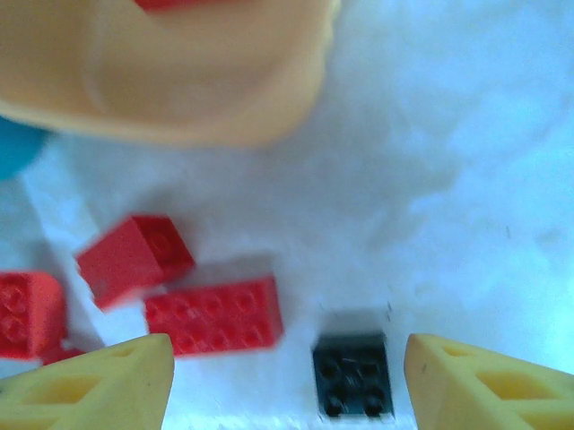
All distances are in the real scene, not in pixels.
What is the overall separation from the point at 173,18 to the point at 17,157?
4.58 inches

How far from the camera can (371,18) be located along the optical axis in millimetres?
169

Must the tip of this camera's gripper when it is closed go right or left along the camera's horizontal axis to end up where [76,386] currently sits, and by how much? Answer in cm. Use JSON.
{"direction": "left", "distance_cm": 4.3}

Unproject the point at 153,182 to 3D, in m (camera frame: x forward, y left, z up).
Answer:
(0.195, 0.074, 0.020)

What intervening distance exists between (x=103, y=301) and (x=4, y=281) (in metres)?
0.073

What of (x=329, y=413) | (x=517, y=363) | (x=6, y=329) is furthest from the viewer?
(x=6, y=329)

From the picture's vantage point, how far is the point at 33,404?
0.060m

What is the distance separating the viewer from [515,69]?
0.502 feet

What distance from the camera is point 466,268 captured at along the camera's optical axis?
156mm

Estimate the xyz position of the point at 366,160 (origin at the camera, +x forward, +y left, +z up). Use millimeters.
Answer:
(168, -38, 28)

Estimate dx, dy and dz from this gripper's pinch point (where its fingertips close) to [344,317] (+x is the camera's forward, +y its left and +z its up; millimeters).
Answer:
(75, -27, -12)

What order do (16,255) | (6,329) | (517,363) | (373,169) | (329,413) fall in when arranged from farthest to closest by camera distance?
(16,255)
(6,329)
(373,169)
(329,413)
(517,363)

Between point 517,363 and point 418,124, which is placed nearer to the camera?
point 517,363

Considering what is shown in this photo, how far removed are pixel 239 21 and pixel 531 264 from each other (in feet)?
0.591

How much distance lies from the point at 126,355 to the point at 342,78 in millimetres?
150

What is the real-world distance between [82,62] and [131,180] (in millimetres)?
72

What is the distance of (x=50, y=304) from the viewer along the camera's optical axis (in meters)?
0.195

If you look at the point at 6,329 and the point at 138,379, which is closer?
the point at 138,379

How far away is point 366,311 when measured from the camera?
0.166 metres

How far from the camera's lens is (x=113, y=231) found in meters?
0.164

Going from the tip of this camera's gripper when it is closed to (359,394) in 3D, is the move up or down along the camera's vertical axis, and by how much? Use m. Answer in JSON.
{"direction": "down", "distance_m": 0.038}

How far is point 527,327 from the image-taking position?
0.149 m

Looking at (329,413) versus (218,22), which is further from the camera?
(218,22)

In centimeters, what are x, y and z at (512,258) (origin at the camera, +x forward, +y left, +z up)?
(15.1, -9.8, -1.7)

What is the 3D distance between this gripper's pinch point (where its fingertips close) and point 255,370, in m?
0.096

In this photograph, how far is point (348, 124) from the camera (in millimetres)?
170

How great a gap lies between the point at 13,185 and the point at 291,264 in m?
0.185
